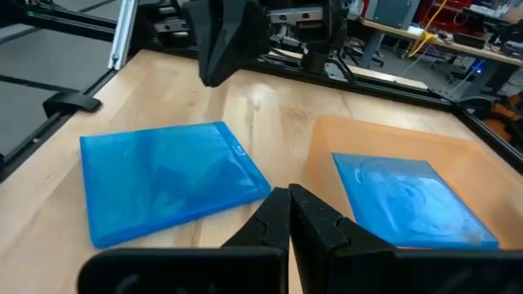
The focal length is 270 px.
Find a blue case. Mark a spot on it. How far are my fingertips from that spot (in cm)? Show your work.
Where the fingertips would meet: at (288, 194), depth ~ 10.9 cm
Blue case: at (167, 175), depth ~ 27.6 cm
Ahead = object depth - fingertip depth = 27.6 - 10.9 = 16.7 cm
Right of the fingertips ~ -11.0 cm
Down from the fingertips ~ 0.9 cm
Total distance = sqrt(ahead**2 + right**2 + down**2) = sqrt(16.7**2 + (-11.0)**2 + 0.9**2) = 20.0 cm
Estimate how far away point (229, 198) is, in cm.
27.1
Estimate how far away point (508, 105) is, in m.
2.28
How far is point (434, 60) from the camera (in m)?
3.66
